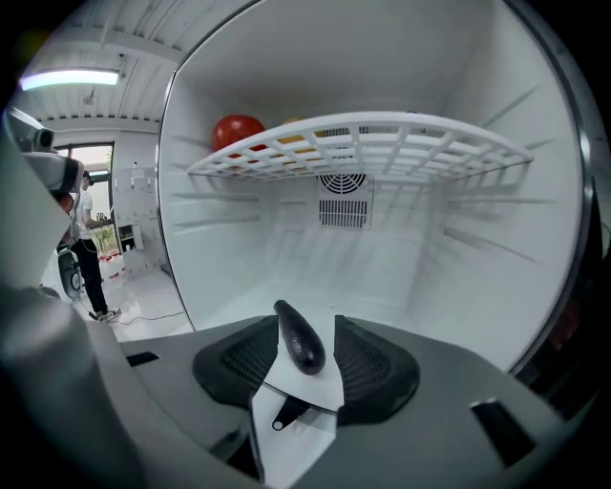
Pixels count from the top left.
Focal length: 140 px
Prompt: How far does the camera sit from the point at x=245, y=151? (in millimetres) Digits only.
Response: 120

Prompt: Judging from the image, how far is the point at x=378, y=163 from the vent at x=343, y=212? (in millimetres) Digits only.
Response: 116

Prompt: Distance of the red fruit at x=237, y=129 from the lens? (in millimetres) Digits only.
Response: 141

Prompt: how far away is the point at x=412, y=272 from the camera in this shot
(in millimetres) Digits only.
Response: 229

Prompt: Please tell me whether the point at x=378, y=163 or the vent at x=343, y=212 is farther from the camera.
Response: vent at x=343, y=212

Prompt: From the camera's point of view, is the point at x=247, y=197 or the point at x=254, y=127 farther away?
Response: point at x=247, y=197

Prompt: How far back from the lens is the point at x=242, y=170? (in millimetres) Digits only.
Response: 186

